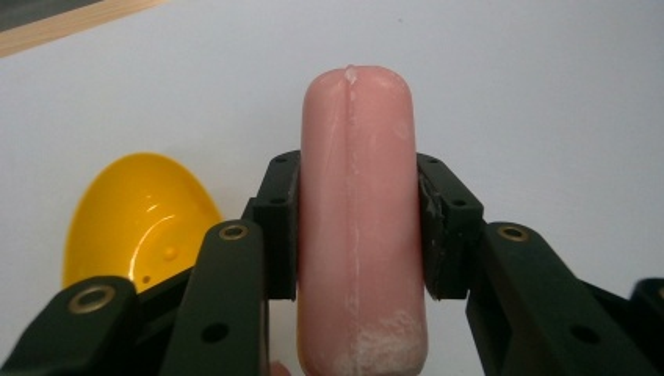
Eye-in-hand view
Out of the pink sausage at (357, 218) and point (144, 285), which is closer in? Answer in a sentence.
In the comparison between the pink sausage at (357, 218) and point (144, 285), the closer to the camera is the pink sausage at (357, 218).
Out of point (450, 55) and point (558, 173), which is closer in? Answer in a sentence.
In the comparison between point (450, 55) and point (558, 173), the closer to the camera is point (558, 173).
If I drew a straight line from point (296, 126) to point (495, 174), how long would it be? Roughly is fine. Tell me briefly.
The 3D distance between point (296, 126) and point (495, 174) comes to 14 cm.
